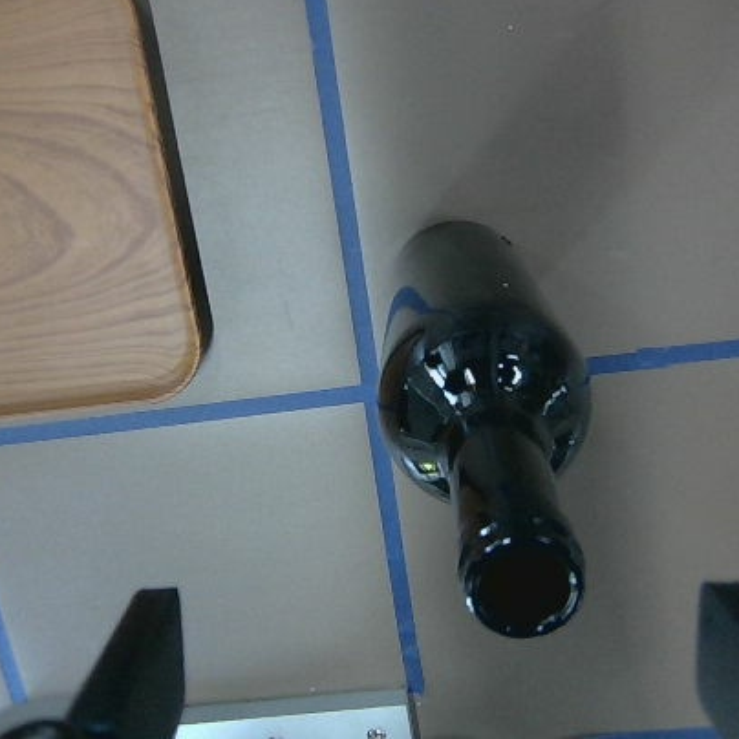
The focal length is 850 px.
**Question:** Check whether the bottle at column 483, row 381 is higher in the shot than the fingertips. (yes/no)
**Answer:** yes

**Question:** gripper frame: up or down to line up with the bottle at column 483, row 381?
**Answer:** up

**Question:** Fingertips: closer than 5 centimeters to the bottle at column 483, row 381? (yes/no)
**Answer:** no

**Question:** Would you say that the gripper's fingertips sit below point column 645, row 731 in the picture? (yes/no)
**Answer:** no

